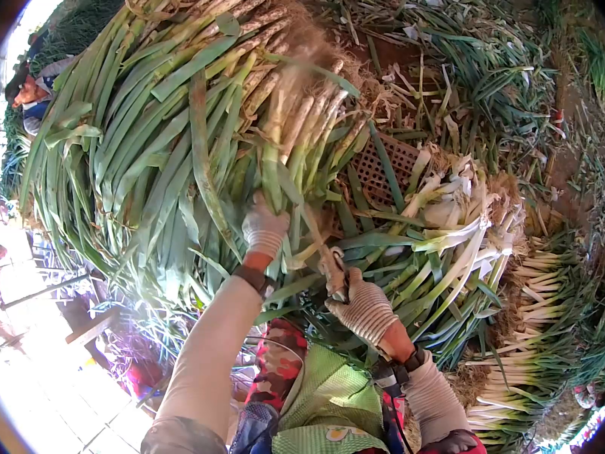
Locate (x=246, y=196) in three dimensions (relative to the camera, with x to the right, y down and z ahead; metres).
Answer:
(-0.127, -0.068, 0.511)

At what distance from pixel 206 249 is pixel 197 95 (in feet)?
1.134

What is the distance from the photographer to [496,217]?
1.739 feet

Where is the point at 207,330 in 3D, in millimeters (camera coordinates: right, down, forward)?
(-128, 140, 273)

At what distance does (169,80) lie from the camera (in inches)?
11.43

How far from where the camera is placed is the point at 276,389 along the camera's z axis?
46.6cm

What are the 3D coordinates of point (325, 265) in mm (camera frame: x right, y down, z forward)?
(37, 63, 377)

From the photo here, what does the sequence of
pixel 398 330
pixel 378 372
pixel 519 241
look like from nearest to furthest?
pixel 378 372, pixel 398 330, pixel 519 241

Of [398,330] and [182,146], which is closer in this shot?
[398,330]

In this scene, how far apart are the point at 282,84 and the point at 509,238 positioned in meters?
0.720

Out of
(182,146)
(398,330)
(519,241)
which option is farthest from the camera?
(519,241)

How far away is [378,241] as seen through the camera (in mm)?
596

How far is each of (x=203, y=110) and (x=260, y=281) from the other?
0.302 meters

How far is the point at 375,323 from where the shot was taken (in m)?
0.303

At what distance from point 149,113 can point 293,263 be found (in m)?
0.426

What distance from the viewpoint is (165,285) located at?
0.463 meters

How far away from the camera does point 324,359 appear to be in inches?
23.09

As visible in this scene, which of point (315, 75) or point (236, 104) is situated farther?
point (315, 75)

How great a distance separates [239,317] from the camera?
318mm

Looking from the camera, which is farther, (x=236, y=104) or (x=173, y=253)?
(x=173, y=253)

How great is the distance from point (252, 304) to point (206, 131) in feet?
0.951

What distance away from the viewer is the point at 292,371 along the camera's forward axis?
0.517 m

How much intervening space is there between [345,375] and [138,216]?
24.67 inches
